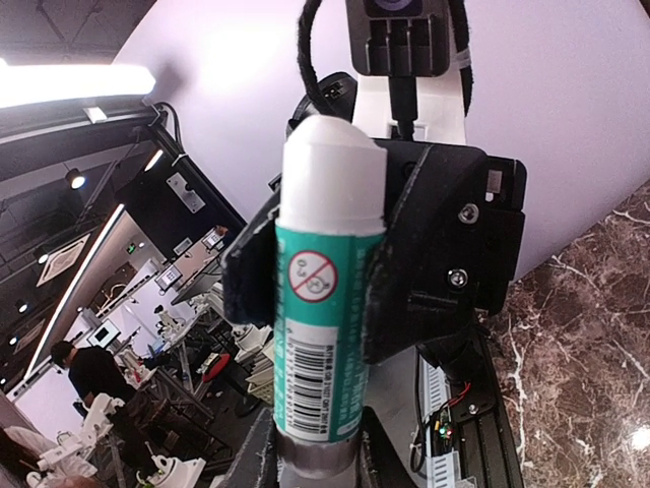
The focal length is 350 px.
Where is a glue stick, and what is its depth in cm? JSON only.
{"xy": [330, 228], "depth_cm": 6.3}
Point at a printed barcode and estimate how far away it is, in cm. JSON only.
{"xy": [310, 361], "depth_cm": 7.0}
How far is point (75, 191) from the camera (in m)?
3.628
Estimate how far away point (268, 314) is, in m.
0.075
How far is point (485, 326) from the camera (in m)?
0.573
